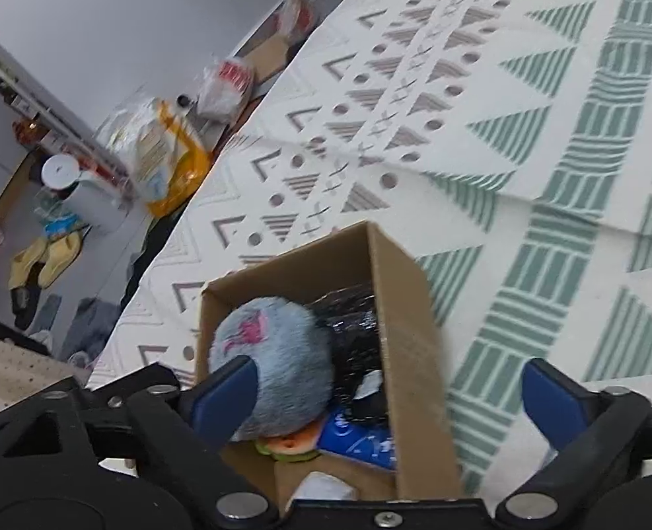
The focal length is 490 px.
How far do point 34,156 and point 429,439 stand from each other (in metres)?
2.453

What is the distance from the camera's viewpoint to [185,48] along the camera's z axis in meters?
1.367

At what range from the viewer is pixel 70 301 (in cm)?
143.9

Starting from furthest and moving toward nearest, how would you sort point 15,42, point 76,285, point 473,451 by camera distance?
point 76,285
point 15,42
point 473,451

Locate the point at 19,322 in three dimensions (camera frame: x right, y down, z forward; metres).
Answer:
(-1.100, 0.210, 1.507)

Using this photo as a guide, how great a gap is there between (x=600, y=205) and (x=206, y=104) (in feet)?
4.171

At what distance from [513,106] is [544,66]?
0.057 meters

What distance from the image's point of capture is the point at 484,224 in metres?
0.370

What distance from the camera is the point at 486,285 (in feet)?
1.144

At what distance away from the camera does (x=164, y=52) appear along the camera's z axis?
1.325 m

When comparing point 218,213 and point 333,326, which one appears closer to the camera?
point 333,326

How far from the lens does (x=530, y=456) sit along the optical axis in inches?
10.79

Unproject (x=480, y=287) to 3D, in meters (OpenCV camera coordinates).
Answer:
(0.113, 0.017, 0.351)

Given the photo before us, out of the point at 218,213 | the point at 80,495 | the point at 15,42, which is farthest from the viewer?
the point at 15,42

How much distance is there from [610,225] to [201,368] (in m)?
0.309

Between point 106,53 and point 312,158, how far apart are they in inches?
41.28

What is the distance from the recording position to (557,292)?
314mm

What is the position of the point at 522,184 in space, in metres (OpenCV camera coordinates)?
(0.153, -0.063, 0.362)

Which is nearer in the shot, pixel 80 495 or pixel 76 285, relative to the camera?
pixel 80 495

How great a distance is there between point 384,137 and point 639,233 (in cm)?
26.6

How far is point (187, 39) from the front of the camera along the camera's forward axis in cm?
135.8

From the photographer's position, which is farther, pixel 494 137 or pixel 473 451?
pixel 494 137

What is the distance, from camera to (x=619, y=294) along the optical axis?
28.8 centimetres
